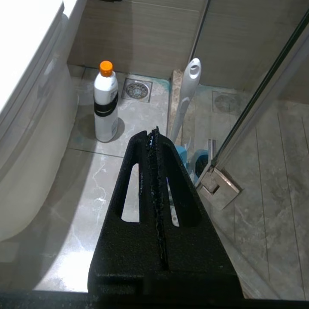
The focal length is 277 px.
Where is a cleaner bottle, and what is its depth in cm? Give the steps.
Pixel: (105, 103)
Opposite edges: (93, 101), (117, 101)
Size in pixels = 117 − 93 = 24 px
Actual size ≈ 6.4 cm
Distance = focal length × actual size / size in pixels = 277 × 6.4 / 24 = 73.9 cm
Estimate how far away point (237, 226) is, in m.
0.697
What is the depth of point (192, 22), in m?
0.796
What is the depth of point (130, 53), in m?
0.923
